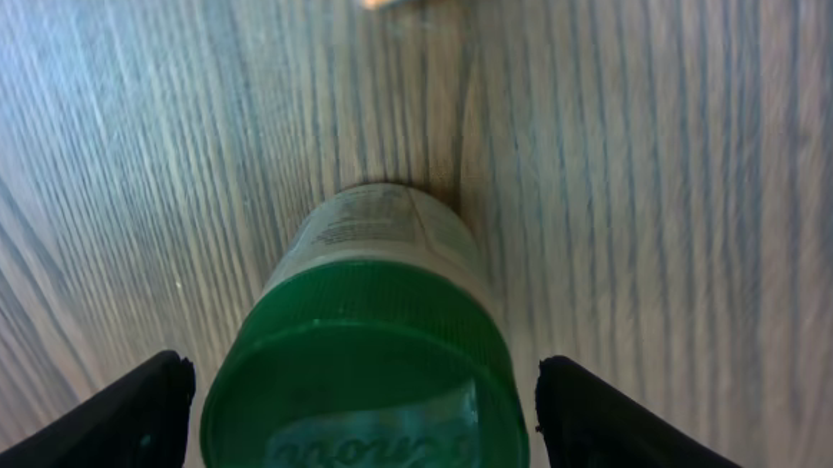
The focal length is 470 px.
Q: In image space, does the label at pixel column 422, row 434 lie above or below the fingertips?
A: below
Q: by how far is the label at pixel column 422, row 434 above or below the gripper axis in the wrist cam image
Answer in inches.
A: 0.1 inches down
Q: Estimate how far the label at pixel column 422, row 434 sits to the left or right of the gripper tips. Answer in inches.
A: 0.4 inches right
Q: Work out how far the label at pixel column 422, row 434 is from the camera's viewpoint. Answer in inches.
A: 3.4 inches
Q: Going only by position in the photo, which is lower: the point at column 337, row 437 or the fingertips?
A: the point at column 337, row 437
